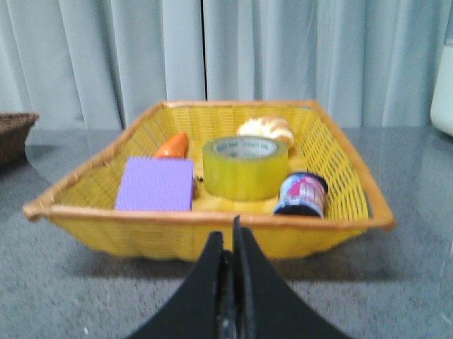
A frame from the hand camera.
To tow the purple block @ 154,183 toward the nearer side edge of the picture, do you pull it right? no
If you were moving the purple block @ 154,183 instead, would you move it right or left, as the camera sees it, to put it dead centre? right
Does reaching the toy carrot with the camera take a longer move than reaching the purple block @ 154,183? yes
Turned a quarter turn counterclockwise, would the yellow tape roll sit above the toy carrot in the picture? yes
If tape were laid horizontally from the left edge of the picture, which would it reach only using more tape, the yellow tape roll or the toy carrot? the yellow tape roll
